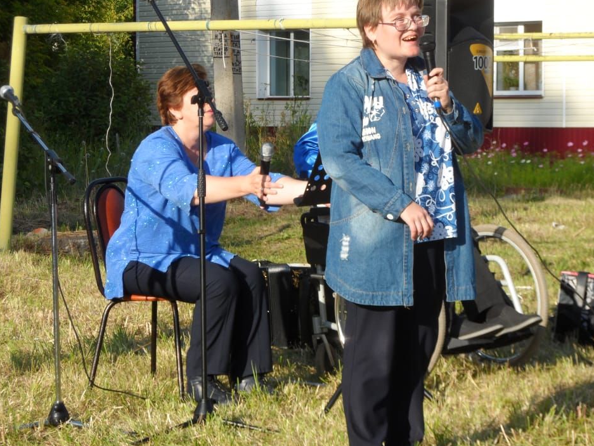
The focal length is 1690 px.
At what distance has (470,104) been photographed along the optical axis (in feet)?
29.7

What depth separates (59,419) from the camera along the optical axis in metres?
7.15

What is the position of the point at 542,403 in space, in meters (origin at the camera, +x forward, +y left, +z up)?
(7.56, -1.10, -0.81)

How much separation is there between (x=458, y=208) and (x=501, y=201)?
16960 millimetres

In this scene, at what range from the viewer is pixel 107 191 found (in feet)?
29.2

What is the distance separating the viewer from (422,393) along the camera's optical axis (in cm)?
620

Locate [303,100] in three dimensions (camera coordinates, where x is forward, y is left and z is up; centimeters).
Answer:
(3482, -13, 253)

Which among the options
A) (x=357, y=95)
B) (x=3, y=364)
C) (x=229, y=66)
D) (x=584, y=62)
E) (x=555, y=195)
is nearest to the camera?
(x=357, y=95)

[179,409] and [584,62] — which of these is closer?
[179,409]

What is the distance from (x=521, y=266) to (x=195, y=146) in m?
2.09

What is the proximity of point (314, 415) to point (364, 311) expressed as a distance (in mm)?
1602

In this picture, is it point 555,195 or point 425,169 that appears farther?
point 555,195

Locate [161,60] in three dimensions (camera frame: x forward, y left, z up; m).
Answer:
(39.86, 3.20, 3.83)

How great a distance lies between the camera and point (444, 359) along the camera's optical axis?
9049 millimetres

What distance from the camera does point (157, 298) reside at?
26.8 feet

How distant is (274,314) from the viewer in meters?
8.90

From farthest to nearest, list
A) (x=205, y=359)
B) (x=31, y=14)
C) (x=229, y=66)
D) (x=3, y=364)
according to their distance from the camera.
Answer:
(x=31, y=14), (x=229, y=66), (x=3, y=364), (x=205, y=359)

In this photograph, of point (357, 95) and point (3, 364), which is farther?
point (3, 364)

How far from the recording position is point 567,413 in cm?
726

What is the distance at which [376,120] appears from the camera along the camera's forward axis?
5659mm

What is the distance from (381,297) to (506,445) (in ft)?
4.00

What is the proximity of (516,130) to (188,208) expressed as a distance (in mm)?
25430

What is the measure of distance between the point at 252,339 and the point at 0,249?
7317 mm
